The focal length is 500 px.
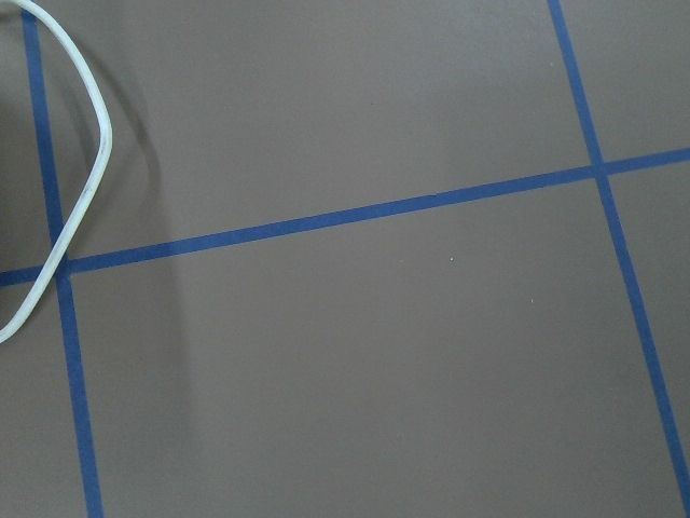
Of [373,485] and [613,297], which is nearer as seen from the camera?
[373,485]

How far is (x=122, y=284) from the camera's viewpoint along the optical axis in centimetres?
34.7

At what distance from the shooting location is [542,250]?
14.78 inches

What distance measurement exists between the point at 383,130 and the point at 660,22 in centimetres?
25.2

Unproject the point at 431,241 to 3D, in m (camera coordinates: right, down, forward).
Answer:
(0.064, -0.015, 0.369)

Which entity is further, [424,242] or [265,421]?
[424,242]

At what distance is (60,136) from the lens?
356mm

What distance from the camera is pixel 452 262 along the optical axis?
0.37 meters

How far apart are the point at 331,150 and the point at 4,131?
0.23 metres

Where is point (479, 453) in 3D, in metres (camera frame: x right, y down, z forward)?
(0.095, 0.136, 0.353)

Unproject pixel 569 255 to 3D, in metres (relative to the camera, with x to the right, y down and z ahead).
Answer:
(0.169, -0.004, 0.377)

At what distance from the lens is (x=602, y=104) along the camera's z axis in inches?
15.52

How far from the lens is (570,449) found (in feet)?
1.18

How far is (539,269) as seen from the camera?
0.37 m

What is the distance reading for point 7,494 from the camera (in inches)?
12.73

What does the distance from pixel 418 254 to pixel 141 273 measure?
197 mm

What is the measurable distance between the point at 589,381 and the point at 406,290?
0.15 metres

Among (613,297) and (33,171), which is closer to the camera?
(33,171)

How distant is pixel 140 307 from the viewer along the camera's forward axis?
34.6 centimetres

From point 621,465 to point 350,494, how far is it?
19.7 centimetres

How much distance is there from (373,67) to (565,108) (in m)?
0.15
